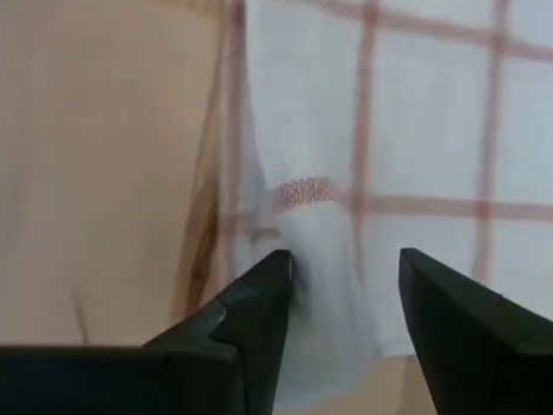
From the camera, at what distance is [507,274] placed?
14.8 cm

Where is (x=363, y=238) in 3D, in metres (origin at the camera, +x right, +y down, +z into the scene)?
(0.031, 0.011, 0.135)

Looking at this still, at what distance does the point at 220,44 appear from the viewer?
123mm

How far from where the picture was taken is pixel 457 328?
7.1 cm

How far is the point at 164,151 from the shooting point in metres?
0.121

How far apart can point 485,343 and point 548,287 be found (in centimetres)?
12.2

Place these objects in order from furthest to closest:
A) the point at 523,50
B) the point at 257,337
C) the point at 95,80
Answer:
the point at 523,50 > the point at 95,80 > the point at 257,337

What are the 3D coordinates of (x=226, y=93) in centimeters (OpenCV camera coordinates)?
(-1.6, -3.6, 12.4)

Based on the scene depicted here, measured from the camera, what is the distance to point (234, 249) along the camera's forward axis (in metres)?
0.124

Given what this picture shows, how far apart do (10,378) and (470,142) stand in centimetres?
15.2

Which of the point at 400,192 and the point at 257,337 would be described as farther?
the point at 400,192

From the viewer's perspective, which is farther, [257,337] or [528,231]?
[528,231]

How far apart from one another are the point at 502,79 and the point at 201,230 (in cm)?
12.9

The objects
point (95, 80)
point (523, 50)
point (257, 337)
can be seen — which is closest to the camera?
point (257, 337)

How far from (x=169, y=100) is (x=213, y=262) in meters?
0.052

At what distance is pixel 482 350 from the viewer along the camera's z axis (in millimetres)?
63

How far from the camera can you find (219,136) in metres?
0.124

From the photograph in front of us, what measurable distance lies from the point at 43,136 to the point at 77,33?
3.1 centimetres

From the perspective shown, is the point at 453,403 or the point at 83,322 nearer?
the point at 453,403

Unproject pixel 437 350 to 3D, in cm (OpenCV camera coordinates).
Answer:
(3.4, 3.1, 7.9)

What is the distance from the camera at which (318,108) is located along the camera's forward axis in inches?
5.12

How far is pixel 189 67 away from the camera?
0.121 metres
